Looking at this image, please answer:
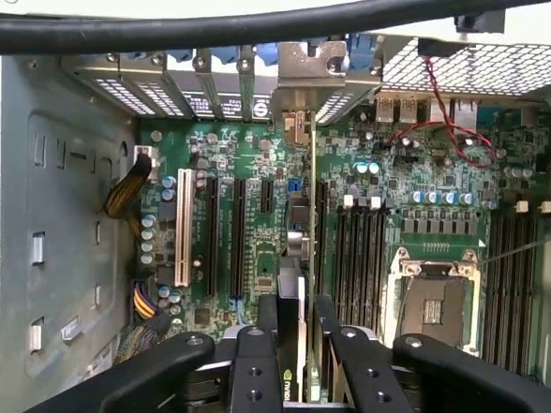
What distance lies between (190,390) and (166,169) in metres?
0.207

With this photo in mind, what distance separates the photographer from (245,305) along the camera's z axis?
0.284 meters

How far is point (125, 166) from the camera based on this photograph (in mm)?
265

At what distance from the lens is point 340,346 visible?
102 millimetres

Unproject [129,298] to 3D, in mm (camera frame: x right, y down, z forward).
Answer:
(-110, 70, 275)

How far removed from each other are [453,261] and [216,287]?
7.30 inches

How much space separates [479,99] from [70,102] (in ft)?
0.850

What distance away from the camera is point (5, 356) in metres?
0.136

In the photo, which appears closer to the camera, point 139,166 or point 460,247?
point 139,166

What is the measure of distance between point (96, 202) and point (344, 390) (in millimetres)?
185

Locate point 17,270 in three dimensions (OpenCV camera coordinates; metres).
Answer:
(-0.102, 0.025, 0.142)

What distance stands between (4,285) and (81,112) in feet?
0.319

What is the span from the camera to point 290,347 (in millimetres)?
143

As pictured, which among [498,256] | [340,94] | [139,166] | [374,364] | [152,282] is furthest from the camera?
[498,256]

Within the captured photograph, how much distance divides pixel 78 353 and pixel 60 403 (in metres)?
0.145

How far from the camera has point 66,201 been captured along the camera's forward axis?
0.180 m

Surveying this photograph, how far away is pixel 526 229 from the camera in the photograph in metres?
0.299

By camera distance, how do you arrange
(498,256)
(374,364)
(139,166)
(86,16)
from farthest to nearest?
1. (498,256)
2. (139,166)
3. (86,16)
4. (374,364)

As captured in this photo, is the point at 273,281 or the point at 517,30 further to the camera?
the point at 273,281

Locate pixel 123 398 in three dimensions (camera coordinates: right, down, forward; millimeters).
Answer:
(-33, 42, 78)

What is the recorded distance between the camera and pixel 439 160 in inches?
11.52

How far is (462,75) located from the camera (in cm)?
21.6
